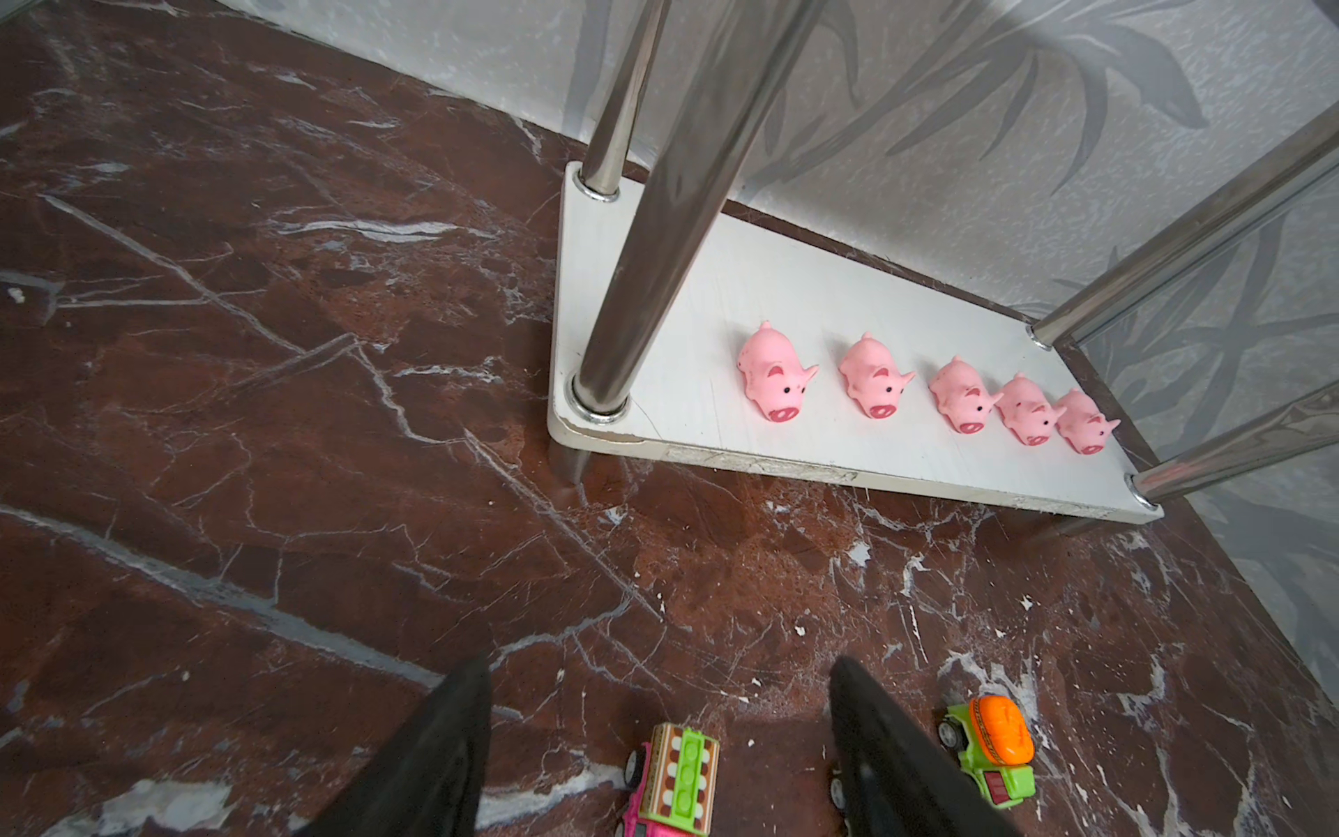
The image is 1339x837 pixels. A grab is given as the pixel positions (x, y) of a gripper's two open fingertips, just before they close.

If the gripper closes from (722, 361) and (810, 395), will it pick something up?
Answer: Yes

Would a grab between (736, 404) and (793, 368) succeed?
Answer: Yes

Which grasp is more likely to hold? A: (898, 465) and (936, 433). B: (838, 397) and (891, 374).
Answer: B

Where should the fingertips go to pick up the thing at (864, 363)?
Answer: [[838, 341], [893, 428]]

